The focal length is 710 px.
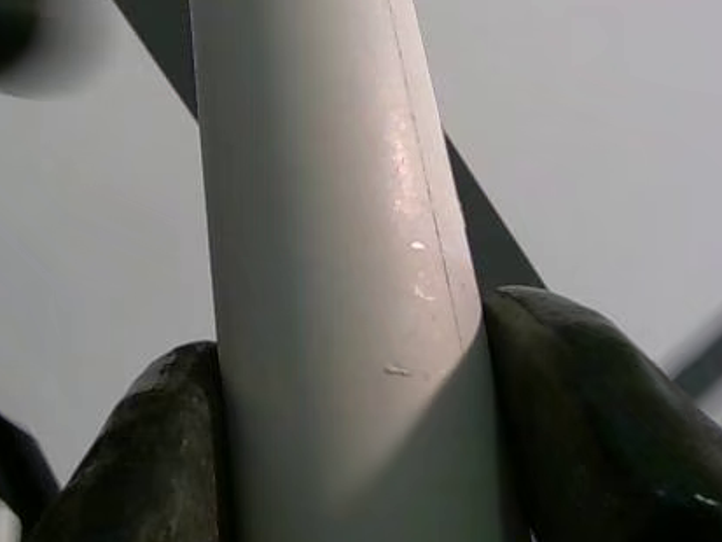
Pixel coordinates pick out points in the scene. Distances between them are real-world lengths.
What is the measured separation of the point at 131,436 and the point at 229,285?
0.083 ft

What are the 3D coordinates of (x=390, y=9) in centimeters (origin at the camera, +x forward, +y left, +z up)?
(10.0, -0.4, 3.7)

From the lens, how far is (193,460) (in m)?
0.071

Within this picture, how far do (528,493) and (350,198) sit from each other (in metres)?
0.039

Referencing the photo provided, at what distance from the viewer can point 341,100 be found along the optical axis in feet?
0.298

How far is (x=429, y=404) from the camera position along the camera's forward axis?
0.080m

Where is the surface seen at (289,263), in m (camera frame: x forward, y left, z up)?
(0.085, 0.009, 0.001)

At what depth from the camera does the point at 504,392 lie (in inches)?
3.30

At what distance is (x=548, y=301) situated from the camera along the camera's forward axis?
0.288ft

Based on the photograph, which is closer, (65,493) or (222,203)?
(65,493)

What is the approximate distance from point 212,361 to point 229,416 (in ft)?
0.033

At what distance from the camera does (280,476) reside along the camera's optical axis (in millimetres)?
79

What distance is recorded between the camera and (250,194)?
0.089 m

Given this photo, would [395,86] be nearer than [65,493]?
No

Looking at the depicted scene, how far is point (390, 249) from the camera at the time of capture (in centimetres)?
8.5

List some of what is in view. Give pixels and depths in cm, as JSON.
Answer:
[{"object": "table leg", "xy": [329, 271], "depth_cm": 8.4}]

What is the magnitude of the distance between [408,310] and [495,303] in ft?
0.046
